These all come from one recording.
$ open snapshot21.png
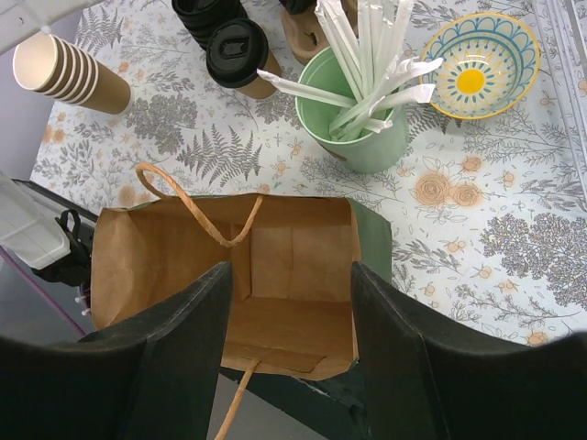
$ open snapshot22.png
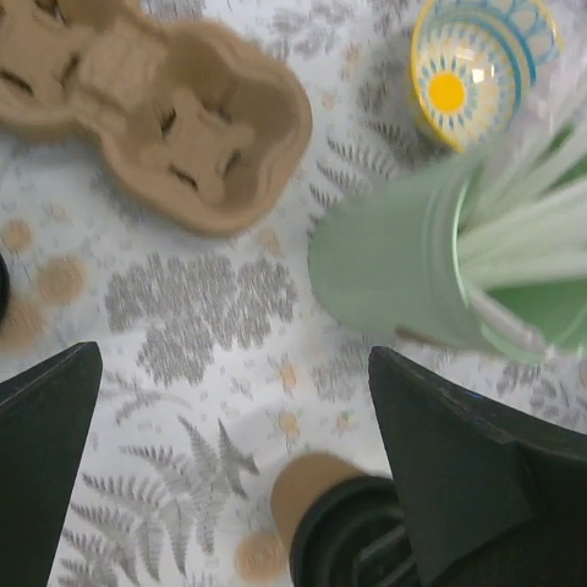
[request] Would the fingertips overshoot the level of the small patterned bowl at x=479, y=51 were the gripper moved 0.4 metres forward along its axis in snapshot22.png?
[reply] Yes
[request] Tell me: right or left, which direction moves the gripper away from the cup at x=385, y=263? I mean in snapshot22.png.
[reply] left
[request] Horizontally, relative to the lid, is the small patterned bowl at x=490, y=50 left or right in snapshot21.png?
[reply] right
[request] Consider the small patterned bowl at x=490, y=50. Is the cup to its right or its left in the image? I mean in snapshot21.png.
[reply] left
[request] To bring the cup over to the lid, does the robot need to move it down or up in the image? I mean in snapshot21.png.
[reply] up
